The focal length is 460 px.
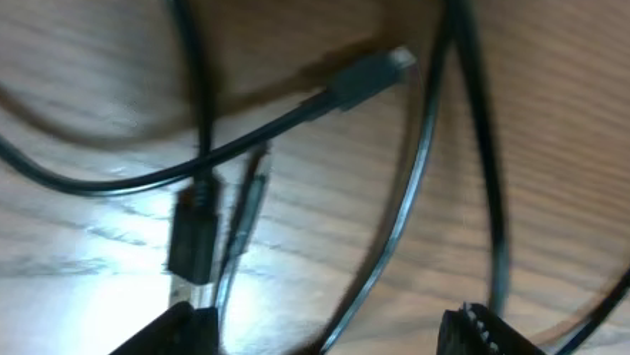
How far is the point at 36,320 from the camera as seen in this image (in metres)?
0.144

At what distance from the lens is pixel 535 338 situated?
19.3 cm

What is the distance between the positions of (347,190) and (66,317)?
96 millimetres

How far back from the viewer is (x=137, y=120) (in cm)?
13.0

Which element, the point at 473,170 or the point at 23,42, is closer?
the point at 23,42

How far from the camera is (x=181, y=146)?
135 mm

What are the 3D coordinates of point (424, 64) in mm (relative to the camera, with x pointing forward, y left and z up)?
(141, -34, 35)

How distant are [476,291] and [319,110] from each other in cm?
9.9

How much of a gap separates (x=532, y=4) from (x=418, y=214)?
0.077 meters

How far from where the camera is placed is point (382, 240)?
0.526ft

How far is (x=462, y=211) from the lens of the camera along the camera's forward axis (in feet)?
0.535

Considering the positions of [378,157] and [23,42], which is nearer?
[23,42]

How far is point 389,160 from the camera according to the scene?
0.150 metres

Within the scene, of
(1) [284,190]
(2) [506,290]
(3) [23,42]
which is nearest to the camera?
(3) [23,42]

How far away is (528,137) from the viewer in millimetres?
158

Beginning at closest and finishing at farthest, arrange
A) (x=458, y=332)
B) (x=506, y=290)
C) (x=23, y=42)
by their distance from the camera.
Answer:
(x=458, y=332)
(x=23, y=42)
(x=506, y=290)

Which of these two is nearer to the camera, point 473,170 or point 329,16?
point 329,16

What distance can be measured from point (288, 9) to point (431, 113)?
2.16 inches

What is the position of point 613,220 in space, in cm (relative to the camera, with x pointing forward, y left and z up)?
(18.0, -11.9, -1.7)

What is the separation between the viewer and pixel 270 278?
156mm

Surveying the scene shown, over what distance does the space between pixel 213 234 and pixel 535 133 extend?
0.113 metres

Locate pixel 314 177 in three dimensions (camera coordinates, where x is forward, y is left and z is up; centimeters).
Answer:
(14.7, 0.0, 0.0)

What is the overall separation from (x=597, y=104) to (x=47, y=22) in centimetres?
17.4
